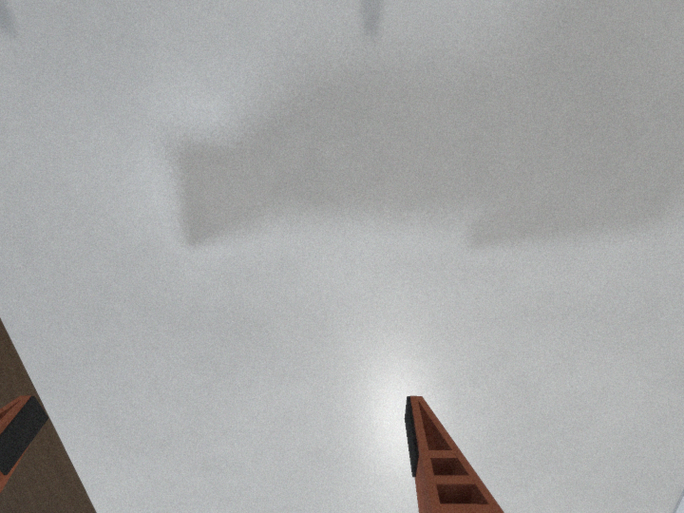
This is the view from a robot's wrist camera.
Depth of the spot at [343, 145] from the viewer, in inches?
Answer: 5.1 inches
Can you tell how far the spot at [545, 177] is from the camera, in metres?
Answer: 0.132 metres
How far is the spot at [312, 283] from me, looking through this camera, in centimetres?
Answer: 15.6 centimetres
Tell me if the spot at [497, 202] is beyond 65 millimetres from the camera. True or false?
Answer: True
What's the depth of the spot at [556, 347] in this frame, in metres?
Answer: 0.169 metres
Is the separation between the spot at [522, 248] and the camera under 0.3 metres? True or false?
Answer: True
